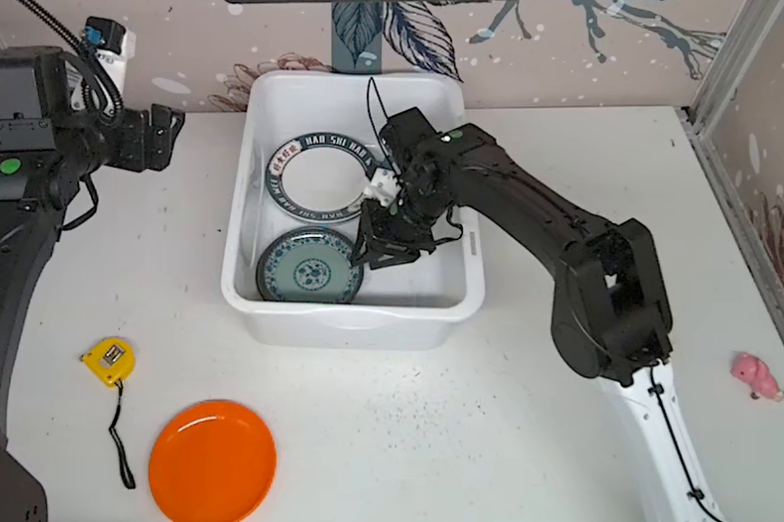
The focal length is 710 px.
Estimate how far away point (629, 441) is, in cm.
65.8
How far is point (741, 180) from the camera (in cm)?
116.8
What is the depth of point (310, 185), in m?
1.11
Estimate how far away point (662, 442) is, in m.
0.64
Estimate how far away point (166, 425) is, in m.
0.88
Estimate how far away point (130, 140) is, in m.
0.71
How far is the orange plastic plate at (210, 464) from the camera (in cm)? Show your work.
Edge pixels: (154, 436), (267, 493)
Physical size ≈ 15.3 cm
Size in pixels = √((267 - 154)² + (493 - 436)²) = 127 px
Distance from the camera = focal length · physical size / size in pixels = 710 · 15.3 / 127 = 85.5 cm
